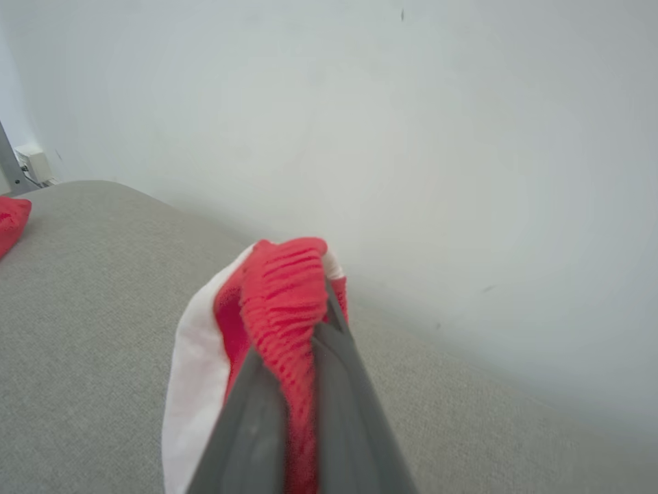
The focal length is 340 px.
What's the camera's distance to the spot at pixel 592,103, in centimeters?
28.7 cm
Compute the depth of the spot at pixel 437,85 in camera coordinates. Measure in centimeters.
34.2 cm
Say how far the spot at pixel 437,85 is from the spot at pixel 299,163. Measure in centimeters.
19.7 cm
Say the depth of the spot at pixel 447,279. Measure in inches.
16.8 in
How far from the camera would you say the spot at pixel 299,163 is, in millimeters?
466 mm
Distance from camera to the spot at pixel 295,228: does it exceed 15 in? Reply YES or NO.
YES
